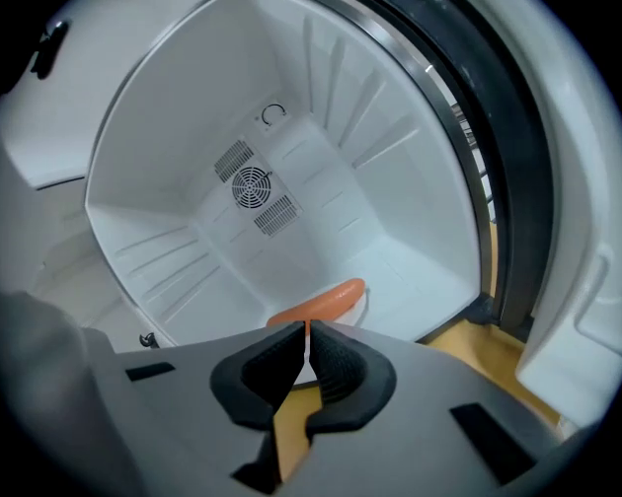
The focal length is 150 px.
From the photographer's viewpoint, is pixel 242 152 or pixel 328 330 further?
pixel 242 152

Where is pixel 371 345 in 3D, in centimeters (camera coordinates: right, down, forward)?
(3.3, 5.2, 6.8)

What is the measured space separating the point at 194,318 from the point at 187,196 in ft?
0.879

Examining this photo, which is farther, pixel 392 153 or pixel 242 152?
pixel 242 152

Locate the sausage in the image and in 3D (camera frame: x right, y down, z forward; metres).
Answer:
[322, 301], at (0.017, 0.077, 0.209)

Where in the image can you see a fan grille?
(253, 184)

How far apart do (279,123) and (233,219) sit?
8.48 inches

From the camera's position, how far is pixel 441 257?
0.148 m

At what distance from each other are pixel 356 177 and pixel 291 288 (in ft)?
0.912

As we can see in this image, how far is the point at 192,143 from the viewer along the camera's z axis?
0.659 feet

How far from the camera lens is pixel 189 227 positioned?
282 millimetres

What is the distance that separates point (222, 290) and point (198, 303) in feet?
0.213

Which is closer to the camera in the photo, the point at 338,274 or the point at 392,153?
the point at 392,153

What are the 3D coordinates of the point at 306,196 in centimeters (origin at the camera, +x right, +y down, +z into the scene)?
(-0.9, -10.1, 28.1)

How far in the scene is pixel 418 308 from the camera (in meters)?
0.144

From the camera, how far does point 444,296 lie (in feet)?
0.426

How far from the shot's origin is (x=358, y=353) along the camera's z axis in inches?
2.43

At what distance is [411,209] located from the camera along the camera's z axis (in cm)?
15.9

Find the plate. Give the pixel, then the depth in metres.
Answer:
(360,311), 0.194 metres

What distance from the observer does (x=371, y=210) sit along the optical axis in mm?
285
